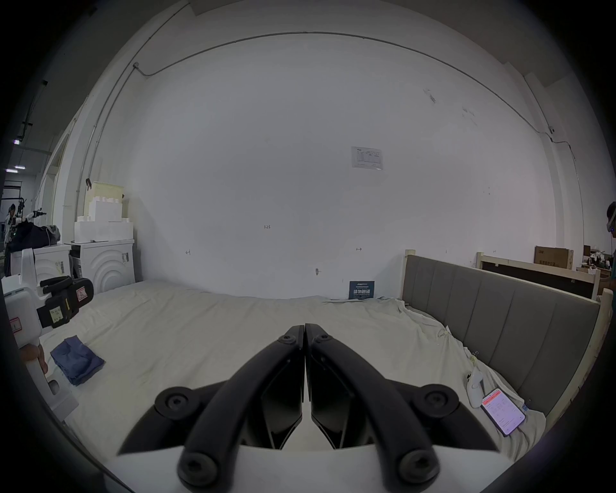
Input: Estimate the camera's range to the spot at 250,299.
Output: Roughly 106.5 cm from the viewpoint.
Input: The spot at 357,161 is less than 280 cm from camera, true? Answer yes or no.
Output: yes
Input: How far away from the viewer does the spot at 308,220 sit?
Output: It's about 117.8 cm away.
